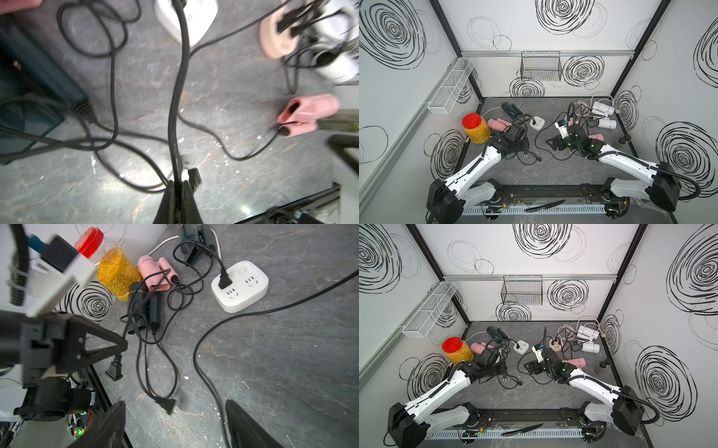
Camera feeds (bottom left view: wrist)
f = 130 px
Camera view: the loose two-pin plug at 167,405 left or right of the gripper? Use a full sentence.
With the gripper as reference, the loose two-pin plug at 167,405 sits to the left.
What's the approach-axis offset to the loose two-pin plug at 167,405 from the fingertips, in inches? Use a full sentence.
Only counting the approach direction, the loose two-pin plug at 167,405 is forward of the fingertip plane by 5 in.
